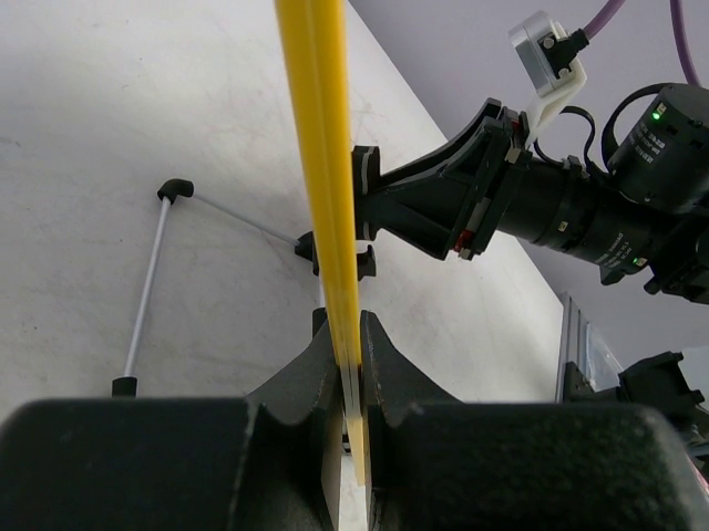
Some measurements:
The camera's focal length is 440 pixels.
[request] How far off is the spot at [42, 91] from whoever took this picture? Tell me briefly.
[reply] It's 25.8 centimeters away.
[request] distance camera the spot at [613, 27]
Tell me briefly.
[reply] Its depth is about 63.4 centimeters.
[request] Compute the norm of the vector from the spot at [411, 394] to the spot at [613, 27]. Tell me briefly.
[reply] Straight line: 76.8 centimeters.
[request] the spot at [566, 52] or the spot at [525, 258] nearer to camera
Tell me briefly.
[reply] The spot at [566, 52] is nearer.
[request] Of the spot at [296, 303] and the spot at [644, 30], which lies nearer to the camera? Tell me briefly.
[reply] The spot at [296, 303] is closer to the camera.
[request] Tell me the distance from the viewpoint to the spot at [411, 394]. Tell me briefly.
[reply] 8.1 centimeters, roughly.
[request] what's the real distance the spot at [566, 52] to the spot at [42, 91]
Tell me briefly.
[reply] 30.7 centimeters
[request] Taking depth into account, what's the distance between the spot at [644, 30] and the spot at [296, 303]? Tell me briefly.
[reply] About 66.3 centimeters apart.
